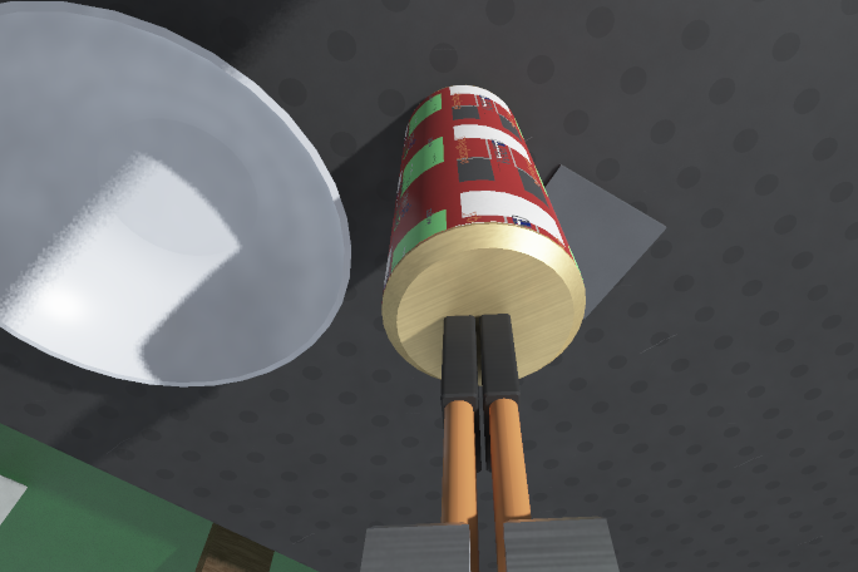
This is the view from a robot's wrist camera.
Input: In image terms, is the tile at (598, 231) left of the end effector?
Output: No
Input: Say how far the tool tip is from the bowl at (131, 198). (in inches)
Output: 8.0
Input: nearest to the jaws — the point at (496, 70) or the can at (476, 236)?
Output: can at (476, 236)
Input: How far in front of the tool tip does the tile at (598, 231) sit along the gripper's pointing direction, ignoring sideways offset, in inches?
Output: 5.3
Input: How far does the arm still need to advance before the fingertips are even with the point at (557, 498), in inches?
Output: 5.5
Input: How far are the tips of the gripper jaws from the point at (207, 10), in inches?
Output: 7.1
